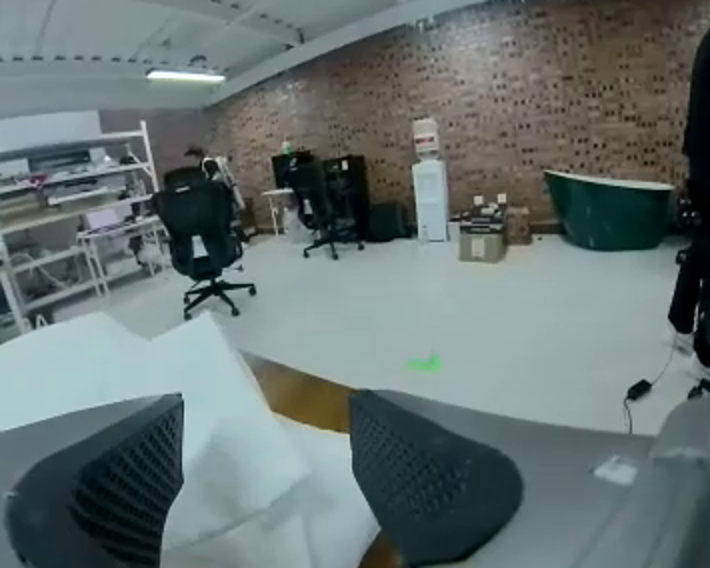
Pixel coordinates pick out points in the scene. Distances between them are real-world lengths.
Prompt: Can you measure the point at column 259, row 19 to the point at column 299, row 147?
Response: around 5.8 ft

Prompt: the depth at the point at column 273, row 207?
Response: around 13.7 ft

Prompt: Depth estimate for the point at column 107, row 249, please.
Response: around 9.0 ft

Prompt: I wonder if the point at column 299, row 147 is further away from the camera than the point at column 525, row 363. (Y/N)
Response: Y

